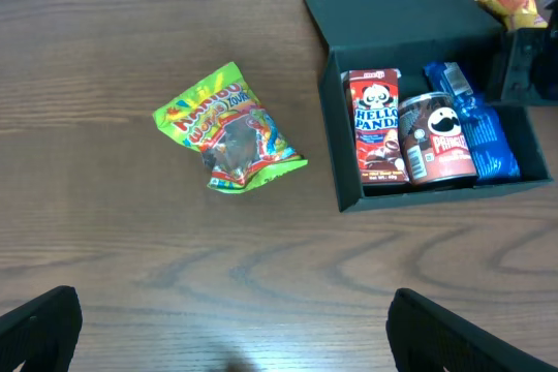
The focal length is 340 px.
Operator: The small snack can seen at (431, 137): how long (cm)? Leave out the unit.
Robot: 10.8
